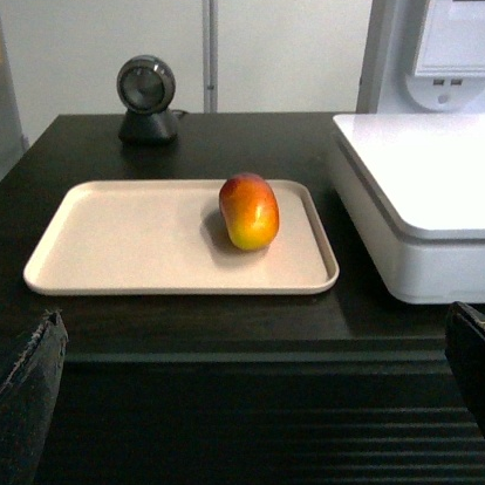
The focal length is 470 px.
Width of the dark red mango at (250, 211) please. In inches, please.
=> Approximately 2 inches.
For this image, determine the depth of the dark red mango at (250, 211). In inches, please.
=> Approximately 18 inches.
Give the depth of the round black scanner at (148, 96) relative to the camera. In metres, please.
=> Approximately 0.73 metres.
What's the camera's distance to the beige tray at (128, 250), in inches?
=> Approximately 20 inches.
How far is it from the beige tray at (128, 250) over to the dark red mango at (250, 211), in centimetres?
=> Approximately 14 centimetres.
